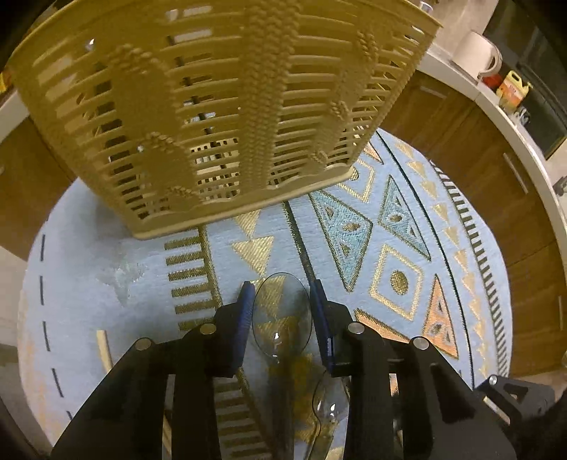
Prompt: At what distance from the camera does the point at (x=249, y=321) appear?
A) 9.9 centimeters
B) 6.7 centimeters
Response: A)

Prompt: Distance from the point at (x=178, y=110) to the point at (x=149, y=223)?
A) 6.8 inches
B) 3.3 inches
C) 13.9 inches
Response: B)

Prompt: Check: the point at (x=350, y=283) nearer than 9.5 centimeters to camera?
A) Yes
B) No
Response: B)

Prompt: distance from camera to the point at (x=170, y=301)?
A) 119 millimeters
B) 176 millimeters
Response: A)

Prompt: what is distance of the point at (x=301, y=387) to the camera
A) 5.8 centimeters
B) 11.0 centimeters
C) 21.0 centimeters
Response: B)

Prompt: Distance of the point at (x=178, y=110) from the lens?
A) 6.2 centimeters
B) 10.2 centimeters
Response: A)

